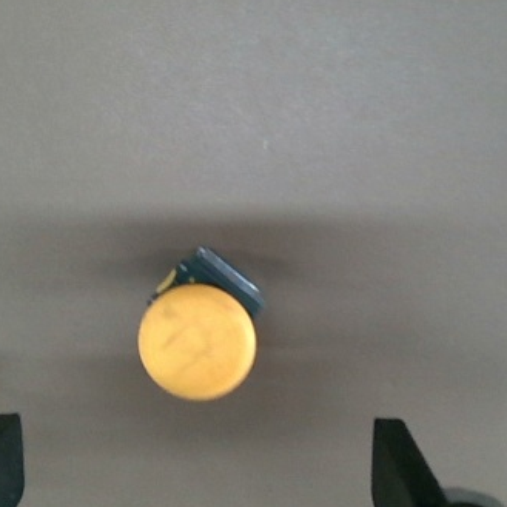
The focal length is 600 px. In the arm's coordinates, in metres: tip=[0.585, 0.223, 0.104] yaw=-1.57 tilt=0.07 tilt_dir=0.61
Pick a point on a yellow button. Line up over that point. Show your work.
Yellow button: pixel (196, 341)
Where the gripper would land: (213, 390)
Offset right in the image ≈ -0.005 m
Offset up in the image ≈ 0.017 m
Image right, in the arm's axes = (cos(yaw), sin(yaw)) = (cos(-1.57), sin(-1.57)) = (0.001, -1.000)
Image up, in the arm's axes = (-sin(yaw), cos(yaw)) = (1.000, 0.001)
Move = offset right × image right + offset up × image up = -0.005 × (0.001, -1.000) + 0.017 × (1.000, 0.001) = (0.017, 0.005) m
New position = tip + move = (0.585, 0.223) + (0.017, 0.005) = (0.602, 0.228) m
Length of the move = √(0.017² + 0.005²) = 0.018 m
Lined up to begin with (within 0.02 m)? 0.018 < 0.02, so yes
